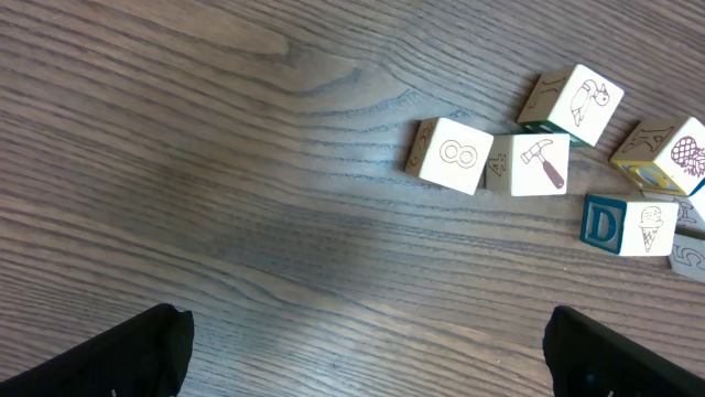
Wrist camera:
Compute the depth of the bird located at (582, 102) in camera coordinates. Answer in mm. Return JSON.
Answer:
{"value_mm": 172}
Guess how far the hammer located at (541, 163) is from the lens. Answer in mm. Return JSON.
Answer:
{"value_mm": 174}
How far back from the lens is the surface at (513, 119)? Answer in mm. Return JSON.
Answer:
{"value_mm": 200}
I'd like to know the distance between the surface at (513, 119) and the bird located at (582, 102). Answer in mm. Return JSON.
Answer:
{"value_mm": 35}
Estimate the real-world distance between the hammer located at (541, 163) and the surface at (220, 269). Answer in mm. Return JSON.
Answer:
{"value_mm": 174}
